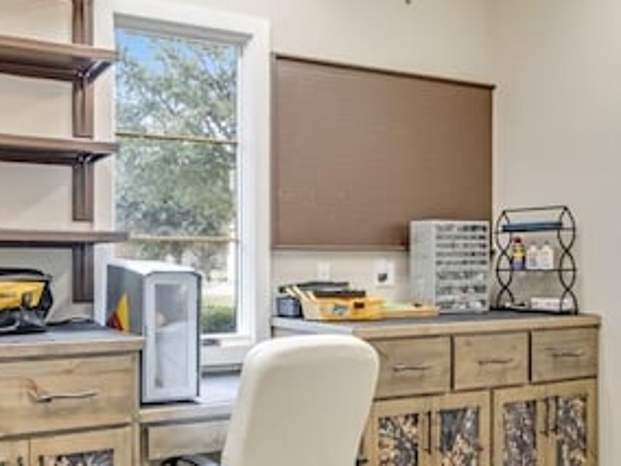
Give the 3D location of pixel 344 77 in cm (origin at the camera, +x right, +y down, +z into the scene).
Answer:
(13, -72, 334)

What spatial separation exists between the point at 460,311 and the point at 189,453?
164cm

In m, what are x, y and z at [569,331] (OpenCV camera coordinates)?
(1.13, 0.46, 3.30)

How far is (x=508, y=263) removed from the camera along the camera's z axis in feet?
12.2

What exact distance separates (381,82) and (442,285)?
3.36 ft

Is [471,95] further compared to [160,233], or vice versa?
[471,95]

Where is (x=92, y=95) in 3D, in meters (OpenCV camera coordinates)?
(-0.86, -0.54, 2.58)

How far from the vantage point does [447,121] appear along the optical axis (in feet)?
12.2

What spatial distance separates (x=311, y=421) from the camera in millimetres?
2002

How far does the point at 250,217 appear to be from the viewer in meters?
3.01

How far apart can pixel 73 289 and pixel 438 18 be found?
2364 mm

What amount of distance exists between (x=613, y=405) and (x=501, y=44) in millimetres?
1893

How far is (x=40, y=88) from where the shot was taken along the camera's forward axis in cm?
249

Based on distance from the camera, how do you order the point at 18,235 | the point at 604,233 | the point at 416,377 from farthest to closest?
the point at 604,233 > the point at 416,377 > the point at 18,235

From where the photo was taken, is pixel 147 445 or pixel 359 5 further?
pixel 359 5

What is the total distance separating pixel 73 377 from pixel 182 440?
49 cm

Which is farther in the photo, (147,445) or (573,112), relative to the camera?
(573,112)

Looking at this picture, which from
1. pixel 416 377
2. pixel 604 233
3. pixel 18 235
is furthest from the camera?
pixel 604 233

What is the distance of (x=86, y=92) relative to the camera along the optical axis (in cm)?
256

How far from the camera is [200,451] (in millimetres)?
2286

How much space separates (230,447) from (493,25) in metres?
2.88

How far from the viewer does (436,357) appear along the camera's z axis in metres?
2.82

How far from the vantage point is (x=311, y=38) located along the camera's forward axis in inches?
128
